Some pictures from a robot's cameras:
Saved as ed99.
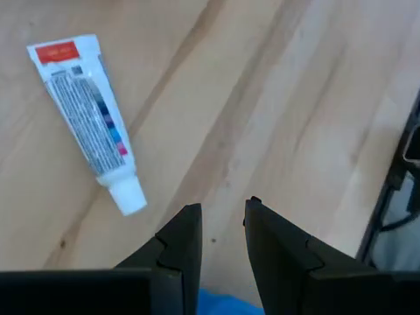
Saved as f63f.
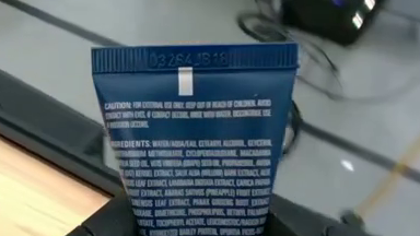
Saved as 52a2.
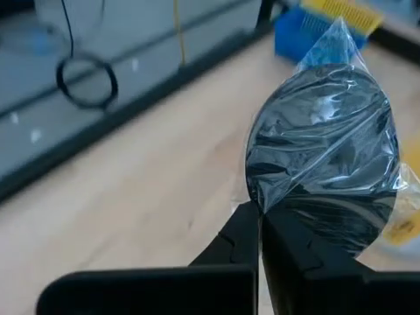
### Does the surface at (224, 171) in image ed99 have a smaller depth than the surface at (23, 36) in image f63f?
Yes

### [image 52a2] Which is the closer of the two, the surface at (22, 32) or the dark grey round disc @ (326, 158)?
The dark grey round disc @ (326, 158)

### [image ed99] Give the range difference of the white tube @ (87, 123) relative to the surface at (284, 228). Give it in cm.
6.6 cm

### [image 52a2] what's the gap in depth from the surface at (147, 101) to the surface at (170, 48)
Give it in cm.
151.1 cm

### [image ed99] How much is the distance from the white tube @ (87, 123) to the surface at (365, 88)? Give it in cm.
24.8 cm

